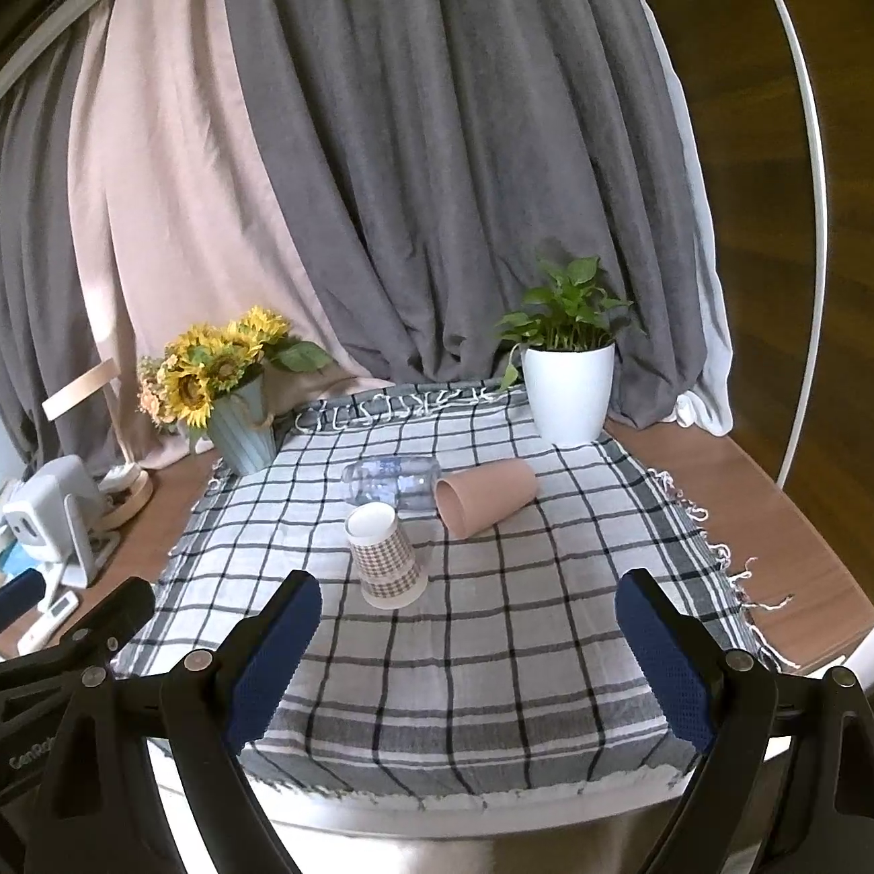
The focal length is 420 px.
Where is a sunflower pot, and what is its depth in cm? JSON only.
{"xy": [239, 423], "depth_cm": 61.2}
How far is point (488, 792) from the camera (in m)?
0.27
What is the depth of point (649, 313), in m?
0.54
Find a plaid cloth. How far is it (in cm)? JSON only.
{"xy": [504, 681], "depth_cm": 31.8}
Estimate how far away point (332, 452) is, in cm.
69.9
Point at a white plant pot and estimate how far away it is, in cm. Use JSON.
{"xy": [568, 386], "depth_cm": 55.6}
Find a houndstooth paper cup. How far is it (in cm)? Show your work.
Position in the image: (392, 577)
Endpoints: (356, 568), (409, 543)
Size in pixels = √((409 − 356)² + (568 − 543)²) = 59 px
Actual size ≈ 5.7 cm
Depth = focal length × actual size / size in pixels = 420 × 5.7 / 59 = 40.6 cm
